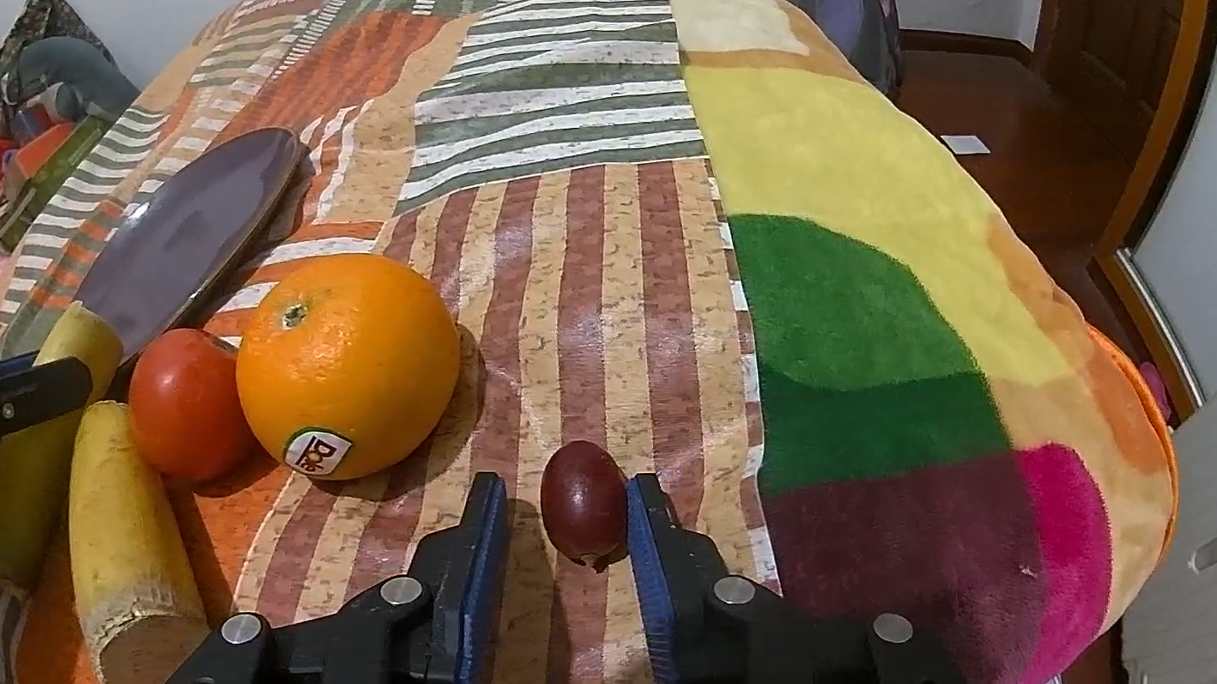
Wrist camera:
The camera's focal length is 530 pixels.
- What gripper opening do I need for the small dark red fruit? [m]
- 0.019 m
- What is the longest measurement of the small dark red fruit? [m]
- 0.028 m
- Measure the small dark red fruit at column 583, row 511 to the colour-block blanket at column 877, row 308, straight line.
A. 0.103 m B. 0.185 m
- A
